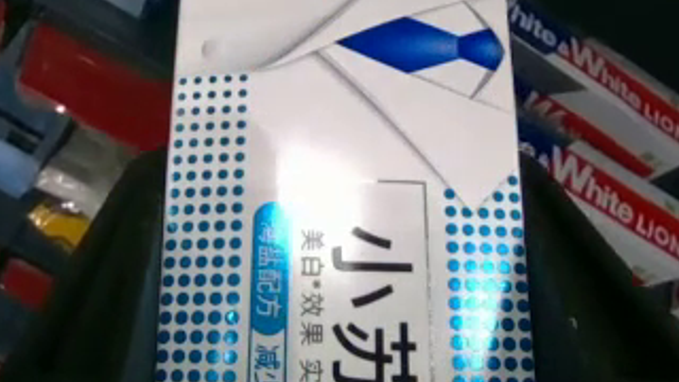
From the camera's point of view, is the spot at pixel 641,22 or the spot at pixel 54,175 farther away?
Answer: spot at pixel 54,175
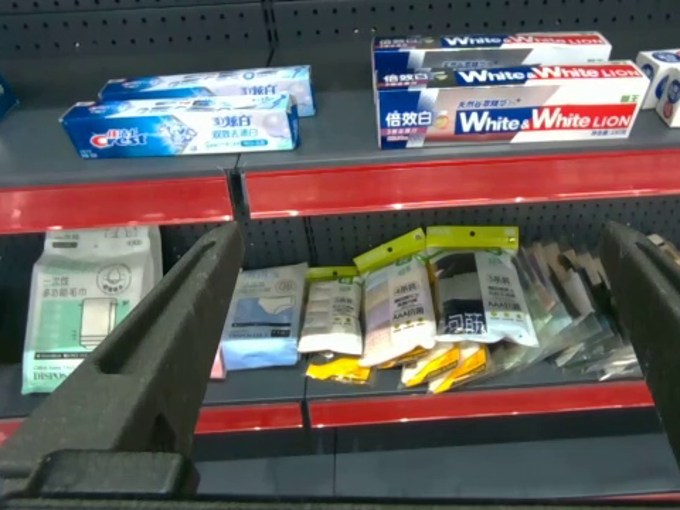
From the camera's point of view, is the spot at pixel 278,367 or the spot at pixel 526,136 farther away?
Answer: spot at pixel 278,367
